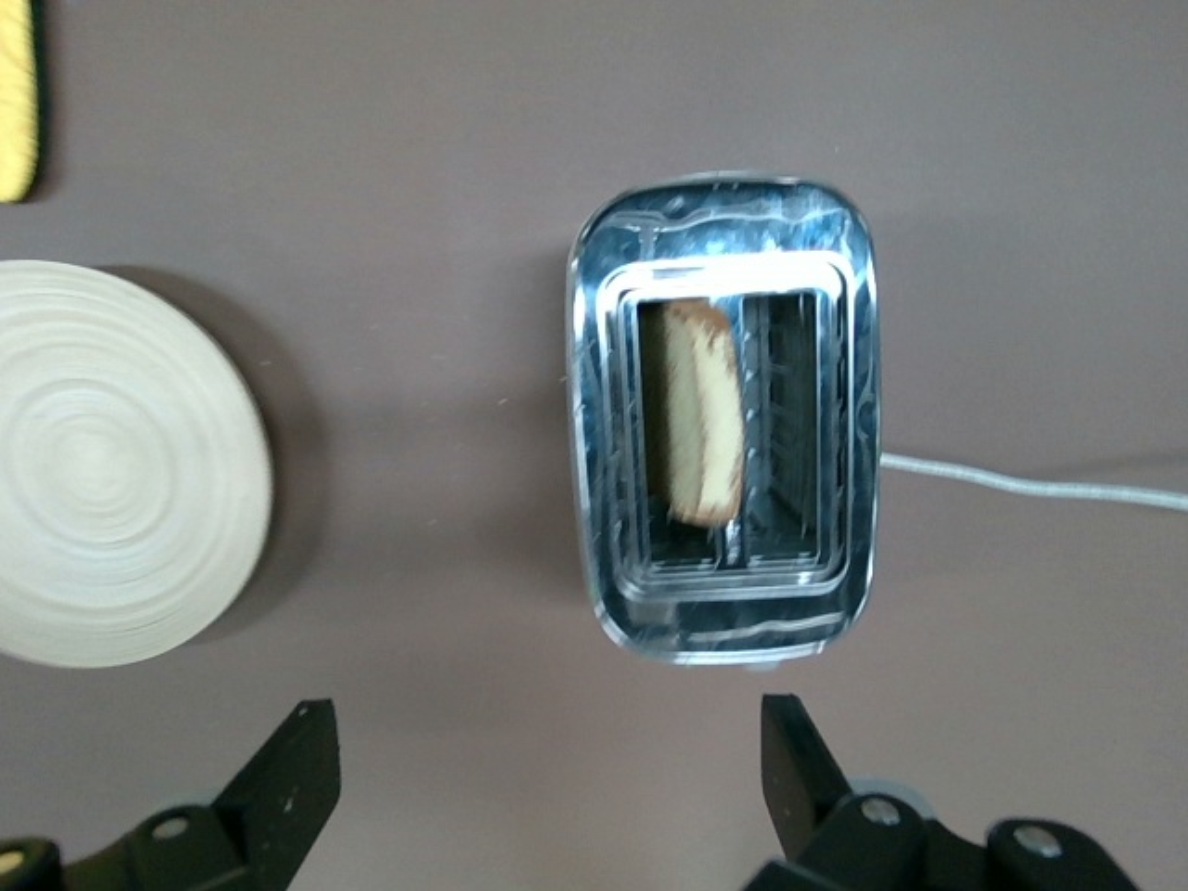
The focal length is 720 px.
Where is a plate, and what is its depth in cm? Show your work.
Location: (134, 446)
Opposite edges: (136, 286), (136, 659)
Apparent size = 659 - 286 = 373 px
True size ≈ 28.2 cm
Distance = focal length × true size / apparent size = 720 × 28.2 / 373 = 54.4 cm
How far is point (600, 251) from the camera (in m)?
0.347
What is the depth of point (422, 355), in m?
0.539
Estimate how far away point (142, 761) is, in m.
0.608
